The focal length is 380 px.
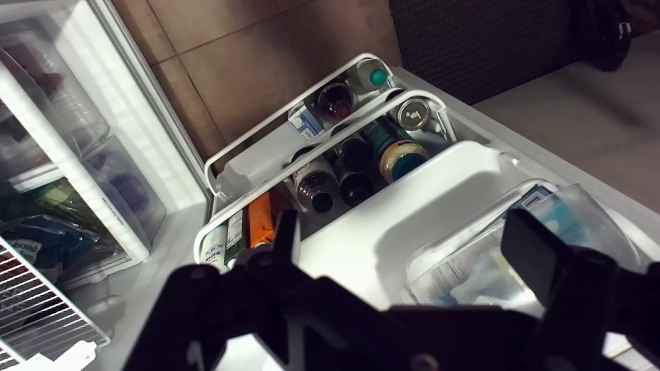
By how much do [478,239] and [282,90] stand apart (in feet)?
3.36

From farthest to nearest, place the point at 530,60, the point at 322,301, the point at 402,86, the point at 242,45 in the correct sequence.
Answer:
the point at 530,60 > the point at 242,45 > the point at 402,86 > the point at 322,301

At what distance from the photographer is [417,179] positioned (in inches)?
23.78

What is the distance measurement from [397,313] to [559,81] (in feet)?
5.38

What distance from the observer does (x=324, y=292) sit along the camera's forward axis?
0.09 m

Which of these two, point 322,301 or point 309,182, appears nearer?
point 322,301

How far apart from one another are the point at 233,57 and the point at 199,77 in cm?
13.0

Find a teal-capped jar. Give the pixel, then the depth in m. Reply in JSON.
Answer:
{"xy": [405, 161], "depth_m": 0.710}

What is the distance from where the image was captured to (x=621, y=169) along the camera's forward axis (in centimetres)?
95.1

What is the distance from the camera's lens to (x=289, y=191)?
85.4 centimetres

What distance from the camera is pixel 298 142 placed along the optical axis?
3.782 feet

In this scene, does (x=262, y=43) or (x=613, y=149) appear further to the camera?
(x=262, y=43)

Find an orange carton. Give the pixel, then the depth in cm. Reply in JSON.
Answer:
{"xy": [261, 219], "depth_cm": 76.3}

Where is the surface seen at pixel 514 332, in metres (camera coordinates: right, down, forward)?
(0.043, 0.034, 0.088)

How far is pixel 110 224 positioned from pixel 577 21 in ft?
5.57

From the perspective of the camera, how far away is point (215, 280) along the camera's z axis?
4.18 inches

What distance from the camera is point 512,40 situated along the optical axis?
1418mm

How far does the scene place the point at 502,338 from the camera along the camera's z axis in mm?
87

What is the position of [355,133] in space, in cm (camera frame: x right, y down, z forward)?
(4.9, -11.3, 81.2)
